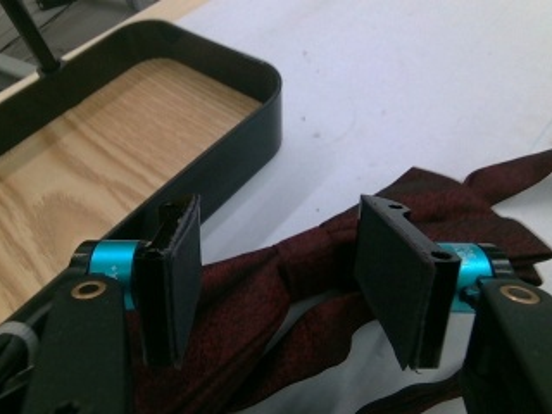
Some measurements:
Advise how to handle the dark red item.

pinch it gently at the middle

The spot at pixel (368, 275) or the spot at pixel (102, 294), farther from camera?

spot at pixel (368, 275)

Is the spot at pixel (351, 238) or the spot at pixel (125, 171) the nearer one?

spot at pixel (351, 238)

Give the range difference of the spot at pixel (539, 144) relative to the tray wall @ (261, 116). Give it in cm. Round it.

2

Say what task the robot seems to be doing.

picking up a bow tie

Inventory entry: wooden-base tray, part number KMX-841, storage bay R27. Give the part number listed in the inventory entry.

KMX-841

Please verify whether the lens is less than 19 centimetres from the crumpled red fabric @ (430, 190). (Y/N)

Y

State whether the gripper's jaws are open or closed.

open

